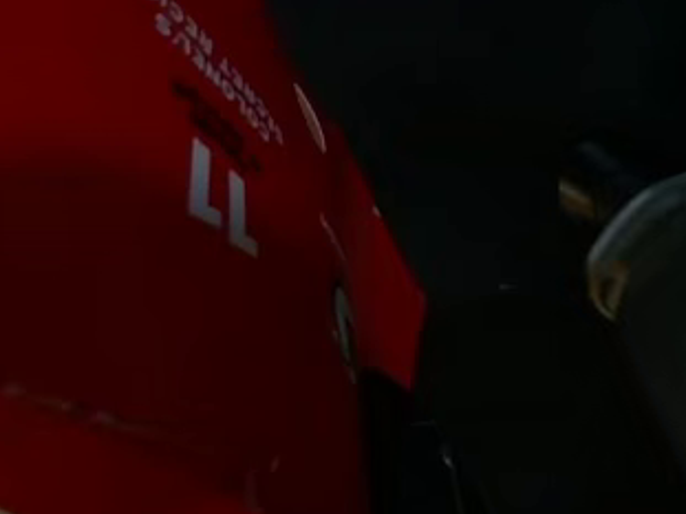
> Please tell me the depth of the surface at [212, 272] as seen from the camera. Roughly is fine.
69 mm
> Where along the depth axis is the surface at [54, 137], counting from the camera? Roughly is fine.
63 mm
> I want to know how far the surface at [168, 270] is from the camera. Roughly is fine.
65 mm
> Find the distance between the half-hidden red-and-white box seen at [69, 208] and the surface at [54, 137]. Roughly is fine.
6 mm
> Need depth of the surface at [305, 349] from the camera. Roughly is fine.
73 mm
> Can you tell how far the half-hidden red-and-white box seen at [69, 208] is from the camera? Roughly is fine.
61 mm
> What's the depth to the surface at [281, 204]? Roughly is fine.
80 mm
